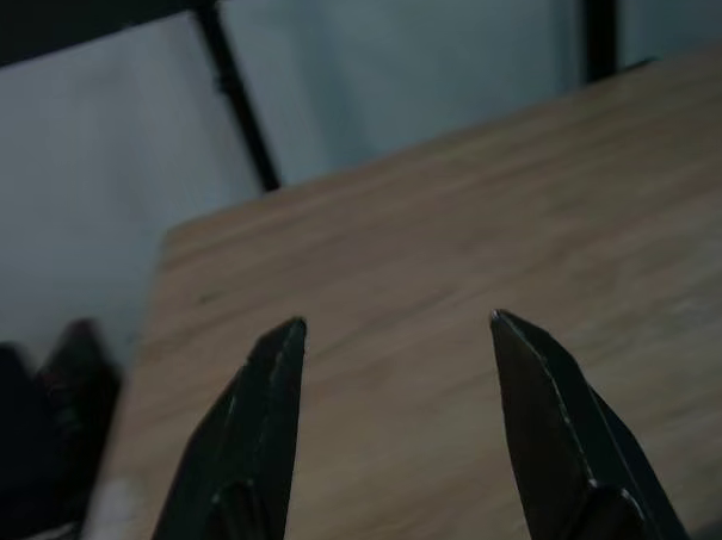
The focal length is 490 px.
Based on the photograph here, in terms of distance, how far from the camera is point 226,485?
0.212 feet

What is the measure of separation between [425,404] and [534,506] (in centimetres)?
24.6

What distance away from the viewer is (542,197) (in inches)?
20.47

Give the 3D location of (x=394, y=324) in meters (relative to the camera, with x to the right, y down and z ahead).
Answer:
(0.028, 0.046, 0.408)

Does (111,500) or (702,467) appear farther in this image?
(111,500)

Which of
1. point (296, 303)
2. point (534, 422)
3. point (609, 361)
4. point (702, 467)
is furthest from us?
point (296, 303)

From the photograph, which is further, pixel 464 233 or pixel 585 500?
pixel 464 233

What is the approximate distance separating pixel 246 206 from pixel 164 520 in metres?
0.739

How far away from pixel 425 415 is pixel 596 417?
0.824 feet

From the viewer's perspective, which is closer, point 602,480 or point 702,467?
point 602,480

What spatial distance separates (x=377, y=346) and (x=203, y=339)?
18.6 centimetres

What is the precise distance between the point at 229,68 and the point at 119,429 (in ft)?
2.438

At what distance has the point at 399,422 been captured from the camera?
31.6 centimetres

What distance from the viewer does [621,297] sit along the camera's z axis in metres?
0.361

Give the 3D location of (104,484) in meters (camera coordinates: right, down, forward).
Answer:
(-0.180, 0.151, 0.336)

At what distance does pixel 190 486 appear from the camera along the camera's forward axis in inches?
2.55

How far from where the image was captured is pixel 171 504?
0.208ft

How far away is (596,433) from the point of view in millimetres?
71

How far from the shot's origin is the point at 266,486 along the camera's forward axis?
72mm

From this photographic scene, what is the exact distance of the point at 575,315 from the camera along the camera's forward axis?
0.358m

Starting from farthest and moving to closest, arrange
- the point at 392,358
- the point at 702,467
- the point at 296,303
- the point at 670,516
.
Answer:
the point at 296,303 → the point at 392,358 → the point at 702,467 → the point at 670,516

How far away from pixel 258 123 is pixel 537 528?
38.65 inches

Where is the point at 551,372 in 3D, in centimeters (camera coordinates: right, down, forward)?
(3.3, 1.8, 8.2)
